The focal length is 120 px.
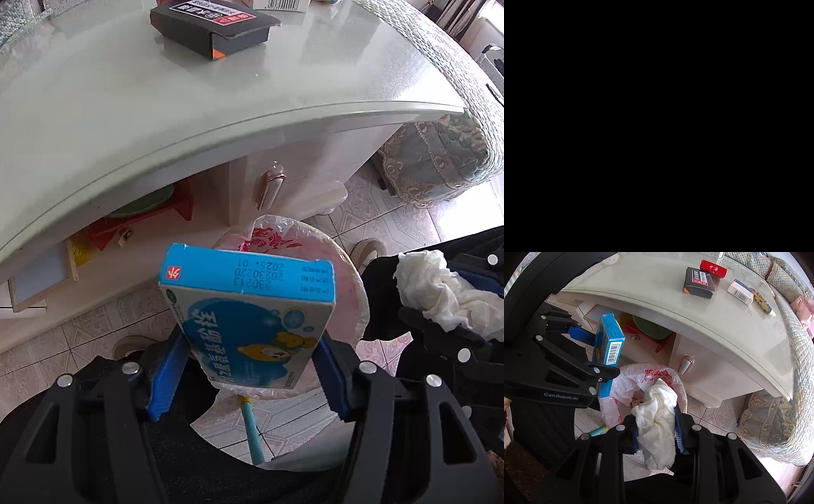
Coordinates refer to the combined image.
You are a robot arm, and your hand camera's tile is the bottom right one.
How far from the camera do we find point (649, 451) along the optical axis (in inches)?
2.83

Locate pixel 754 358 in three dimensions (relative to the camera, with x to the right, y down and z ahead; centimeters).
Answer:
(14.2, -2.7, 13.6)

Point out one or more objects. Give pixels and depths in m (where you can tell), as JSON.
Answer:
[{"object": "patterned sofa", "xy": [775, 426]}, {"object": "pale glass-topped table", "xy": [697, 316]}, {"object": "drawer handle", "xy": [686, 364], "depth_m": 0.325}, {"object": "yellow wrapper", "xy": [764, 304]}, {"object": "black box", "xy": [698, 282], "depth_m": 0.142}, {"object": "crumpled white tissue", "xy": [656, 418], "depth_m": 0.089}]

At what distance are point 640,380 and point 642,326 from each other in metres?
0.248

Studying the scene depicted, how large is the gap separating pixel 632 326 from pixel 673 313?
0.337 meters

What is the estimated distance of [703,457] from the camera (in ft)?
0.155

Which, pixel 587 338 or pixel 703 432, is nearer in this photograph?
pixel 703 432

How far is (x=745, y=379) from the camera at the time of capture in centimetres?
23.8

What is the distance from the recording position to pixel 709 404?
19.21 inches

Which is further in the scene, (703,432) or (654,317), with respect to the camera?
(654,317)

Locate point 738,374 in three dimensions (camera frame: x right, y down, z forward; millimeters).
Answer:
(190, -6, 240)

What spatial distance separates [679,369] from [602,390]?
0.874 ft

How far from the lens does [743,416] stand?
0.424 metres

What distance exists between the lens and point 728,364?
0.236 metres

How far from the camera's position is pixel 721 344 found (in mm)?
148

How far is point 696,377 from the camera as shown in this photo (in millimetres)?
390

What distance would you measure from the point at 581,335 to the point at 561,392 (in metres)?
0.107

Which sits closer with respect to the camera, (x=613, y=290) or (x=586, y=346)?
(x=613, y=290)
